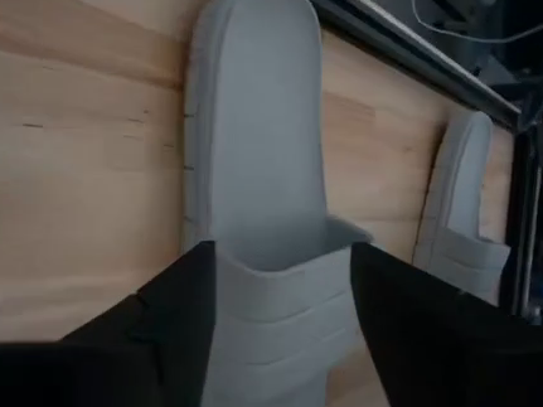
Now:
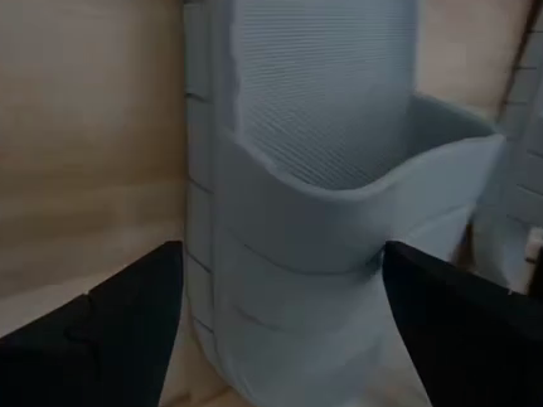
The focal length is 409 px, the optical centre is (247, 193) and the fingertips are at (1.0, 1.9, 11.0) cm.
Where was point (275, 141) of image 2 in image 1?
[234, 247]
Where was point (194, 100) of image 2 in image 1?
[187, 220]
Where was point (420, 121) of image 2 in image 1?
[331, 234]
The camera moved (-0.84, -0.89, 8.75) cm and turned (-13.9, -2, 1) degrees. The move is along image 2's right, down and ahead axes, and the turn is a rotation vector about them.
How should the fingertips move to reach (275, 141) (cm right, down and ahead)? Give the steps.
In image 1: (234, 247)
Lens distortion: small
Without the rotation = (234, 247) rotated by (13.9, 2, -1) degrees = (248, 147)
Shift in x = 248 - 275 = -27 px
Pixels from centre = 248 - 247 = 1 px
Depth = (focal length * move right - pixels from centre * move ahead) / shift = (409 * (-0.84) - 1 * 8.75) / (-27) = (-343.56 - 8.75) / (-27) = -352.31 / (-27) = 13.0 cm
Right of the camera = (x - centre x) * depth / focal length = (275 - 247) * 13.0 / 409 = 0.9 cm
Down from the camera = (y - centre y) * depth / focal length = (141 - 193) * 13.0 / 409 = -1.7 cm
From the fingertips = (right, down, depth) - fingertips = (0.9, -1.7, 13.0) - (1.0, 1.9, 11.0) = (-0.1, -3.6, 2.0) cm
Is that point where the fingertips would close? no
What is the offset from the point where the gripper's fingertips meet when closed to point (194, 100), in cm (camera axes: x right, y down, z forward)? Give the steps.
In image 1: (187, 220)
Lens distortion: small
Without the rotation = (187, 220) rotated by (13.9, 2, -1) degrees = (200, 121)
Shift in y = 121 - 100 = 21 px
Pixels from centre = 121 - 193 = -72 px
Depth = (focal length * move down - pixels from centre * move ahead) / shift = (409 * (-0.89) - (-72) * 8.75) / 21 = (-364.01 - (-630)) / 21 = 265.99 / 21 = 12.7 cm
Right of the camera = (x - centre x) * depth / focal length = (194 - 247) * 12.7 / 409 = -1.6 cm
Down from the camera = (y - centre y) * depth / focal length = (100 - 193) * 12.7 / 409 = -2.9 cm
From the fingertips = (right, down, depth) - fingertips = (-1.6, -2.9, 12.7) - (1.0, 1.9, 11.0) = (-2.6, -4.8, 1.7) cm
Is that point where the fingertips would close? no
